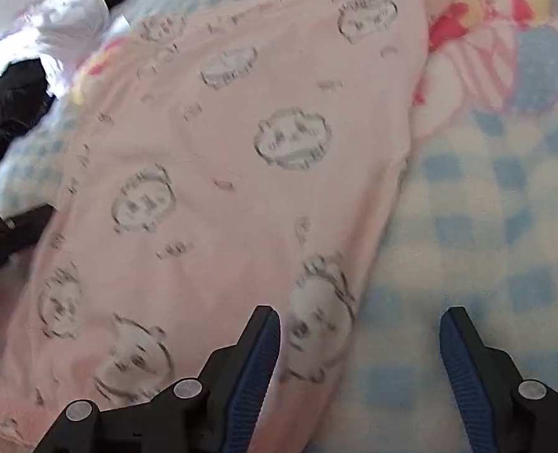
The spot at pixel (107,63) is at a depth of 37.3 cm.
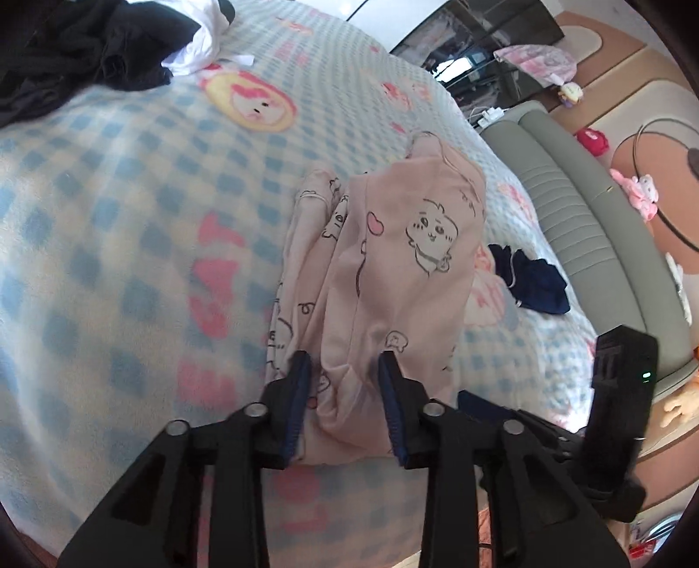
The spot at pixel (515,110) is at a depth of 104.4 cm.
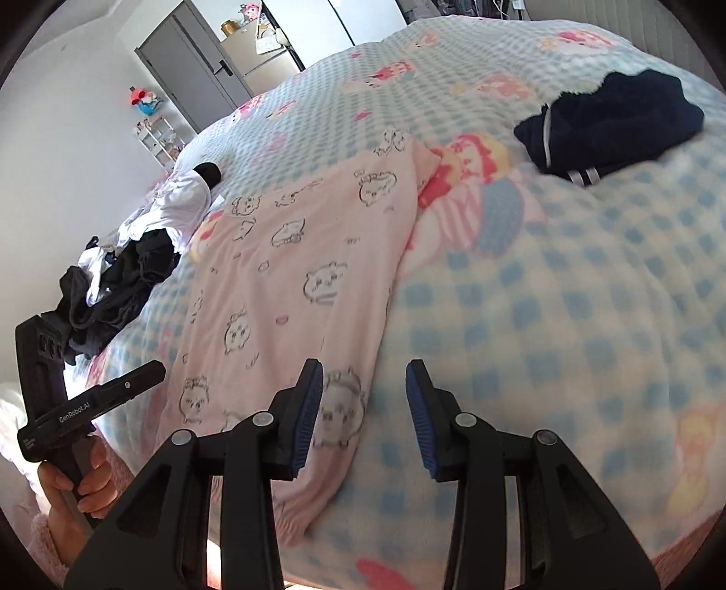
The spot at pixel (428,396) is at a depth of 9.0 cm.
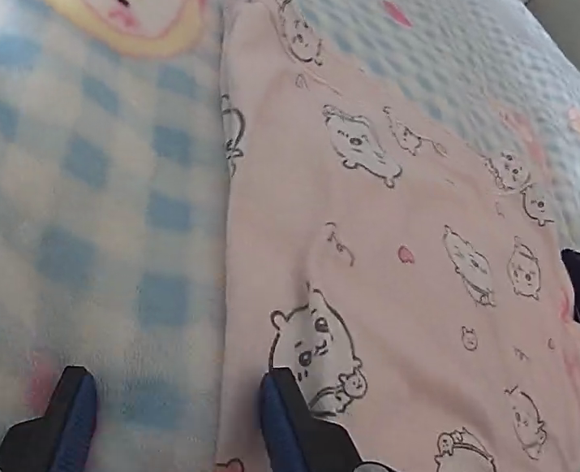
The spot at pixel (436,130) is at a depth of 31.5 cm.
